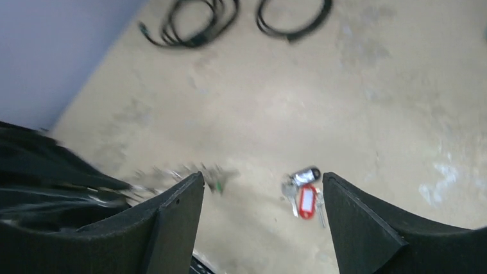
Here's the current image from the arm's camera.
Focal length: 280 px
Along the tool axis, the small key at [289, 188] sits beyond the tool tip by 138 millimeters.
Relative to my fingers, the red key tag at [308, 197] is on my right.
To bring the tool in line with the small key at [289, 188], nudge it right.
Ignoring sideways offset, the red key tag at [308, 197] is ahead of the fingertips along the gripper's pointing direction by 121 millimeters.
